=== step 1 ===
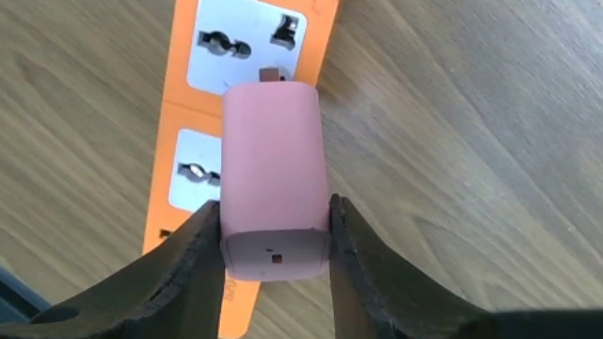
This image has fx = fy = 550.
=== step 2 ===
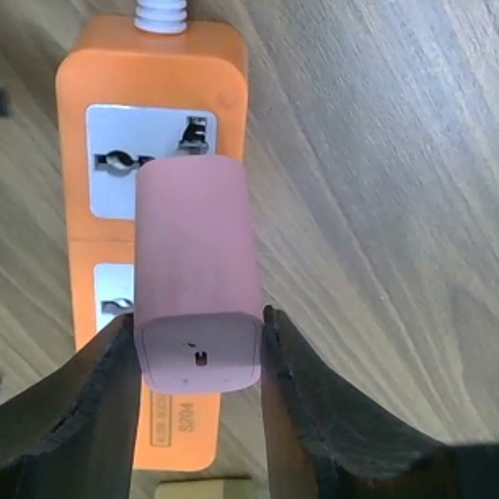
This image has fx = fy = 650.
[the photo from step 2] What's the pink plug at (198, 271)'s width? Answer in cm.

Approx. 2.7 centimeters

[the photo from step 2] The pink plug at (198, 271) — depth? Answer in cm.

Approx. 13.7 centimeters

